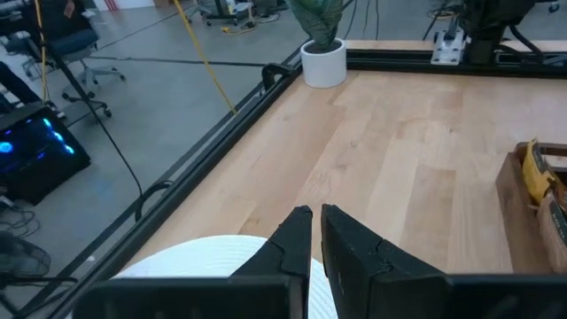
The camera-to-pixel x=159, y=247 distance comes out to 0.37 metres.
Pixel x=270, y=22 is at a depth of 4.17 metres.
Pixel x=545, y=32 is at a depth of 2.48 metres.
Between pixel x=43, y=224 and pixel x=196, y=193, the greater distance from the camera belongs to pixel x=43, y=224.
